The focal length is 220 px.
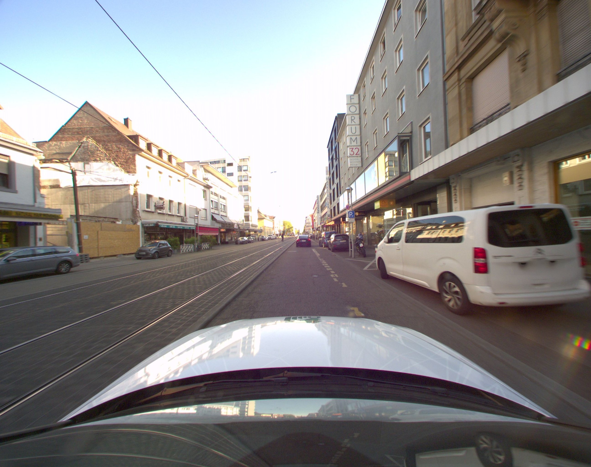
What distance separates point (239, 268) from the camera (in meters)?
9.99

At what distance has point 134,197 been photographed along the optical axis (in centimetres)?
2242

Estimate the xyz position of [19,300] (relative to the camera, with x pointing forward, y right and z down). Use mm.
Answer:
(5736, -7267, 1741)

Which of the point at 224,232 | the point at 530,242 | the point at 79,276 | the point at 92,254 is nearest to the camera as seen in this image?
the point at 530,242

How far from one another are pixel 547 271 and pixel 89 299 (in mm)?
9470

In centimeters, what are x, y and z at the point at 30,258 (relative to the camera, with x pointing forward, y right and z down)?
(1001, -1217, 115)

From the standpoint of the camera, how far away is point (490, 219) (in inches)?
142

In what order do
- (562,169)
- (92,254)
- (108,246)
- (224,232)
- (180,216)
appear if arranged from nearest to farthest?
1. (562,169)
2. (92,254)
3. (108,246)
4. (180,216)
5. (224,232)

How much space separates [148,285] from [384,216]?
620 inches

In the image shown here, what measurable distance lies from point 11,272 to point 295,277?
12182 millimetres

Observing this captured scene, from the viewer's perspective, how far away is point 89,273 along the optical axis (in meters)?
11.5

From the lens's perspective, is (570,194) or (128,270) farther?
(128,270)

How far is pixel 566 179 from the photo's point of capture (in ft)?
18.0

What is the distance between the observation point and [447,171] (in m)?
8.30

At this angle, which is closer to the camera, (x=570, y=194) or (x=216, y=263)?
(x=570, y=194)

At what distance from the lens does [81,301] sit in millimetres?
5484

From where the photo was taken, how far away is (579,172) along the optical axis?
5.19m

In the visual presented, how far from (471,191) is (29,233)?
23.8m

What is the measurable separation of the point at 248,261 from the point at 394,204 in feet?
32.0

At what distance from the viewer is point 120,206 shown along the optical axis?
22.1 meters

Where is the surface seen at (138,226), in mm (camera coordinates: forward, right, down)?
(22284, -16243, -578)

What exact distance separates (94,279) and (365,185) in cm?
1854

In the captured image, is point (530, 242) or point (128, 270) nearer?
point (530, 242)
